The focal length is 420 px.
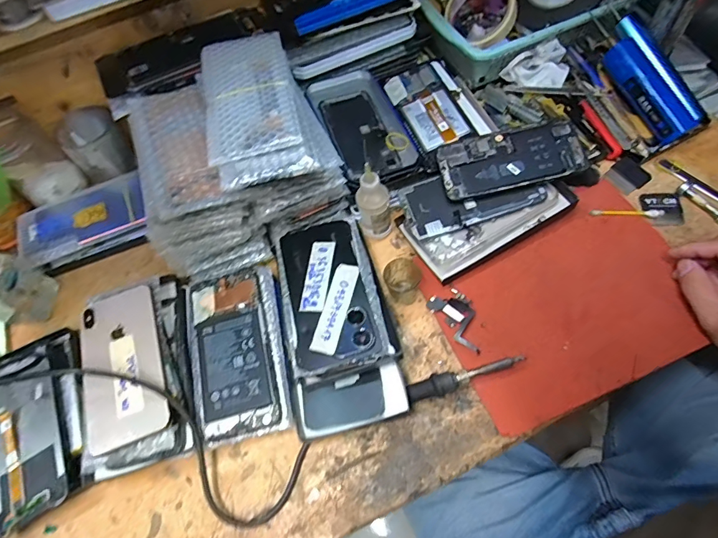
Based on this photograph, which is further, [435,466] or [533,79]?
[533,79]

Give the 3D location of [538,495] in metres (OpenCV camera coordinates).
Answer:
(0.211, 0.265, 0.497)

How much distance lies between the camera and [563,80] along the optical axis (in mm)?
533

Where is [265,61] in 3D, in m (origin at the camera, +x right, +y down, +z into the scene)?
(-0.096, -0.213, 0.436)

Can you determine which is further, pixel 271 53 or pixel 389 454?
pixel 271 53

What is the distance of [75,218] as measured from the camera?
51.3cm

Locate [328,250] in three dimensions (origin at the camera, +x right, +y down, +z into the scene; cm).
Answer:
(-3.1, -2.0, 44.2)

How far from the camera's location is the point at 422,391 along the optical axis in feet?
1.285

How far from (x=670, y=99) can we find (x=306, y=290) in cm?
45.0

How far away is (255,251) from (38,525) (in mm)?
323

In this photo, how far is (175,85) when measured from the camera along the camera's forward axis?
475mm

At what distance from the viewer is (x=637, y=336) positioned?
1.322ft

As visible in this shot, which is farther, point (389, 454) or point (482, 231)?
point (482, 231)

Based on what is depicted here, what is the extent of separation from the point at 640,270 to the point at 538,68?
28.3cm

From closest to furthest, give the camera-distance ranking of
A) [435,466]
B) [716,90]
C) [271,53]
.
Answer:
[435,466] → [271,53] → [716,90]

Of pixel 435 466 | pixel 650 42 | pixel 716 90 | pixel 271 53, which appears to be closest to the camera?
pixel 435 466

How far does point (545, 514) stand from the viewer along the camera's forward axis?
482 millimetres

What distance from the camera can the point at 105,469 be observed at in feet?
1.280

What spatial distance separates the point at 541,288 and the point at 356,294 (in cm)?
19.2

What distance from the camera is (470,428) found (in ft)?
1.272

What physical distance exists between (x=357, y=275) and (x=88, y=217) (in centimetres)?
34.6

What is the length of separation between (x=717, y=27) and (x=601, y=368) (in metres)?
0.673

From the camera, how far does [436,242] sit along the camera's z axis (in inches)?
18.41
